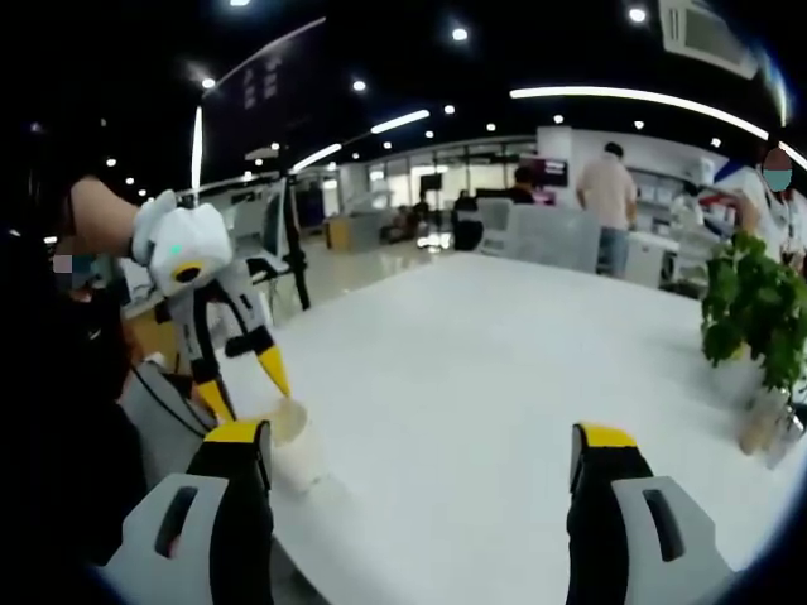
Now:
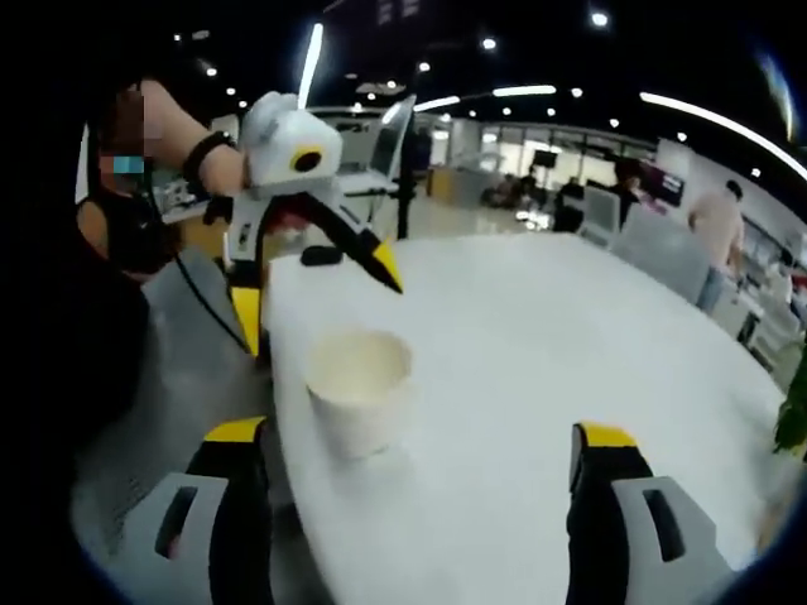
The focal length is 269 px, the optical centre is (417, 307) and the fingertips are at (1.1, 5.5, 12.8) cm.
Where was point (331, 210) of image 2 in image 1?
[233, 303]
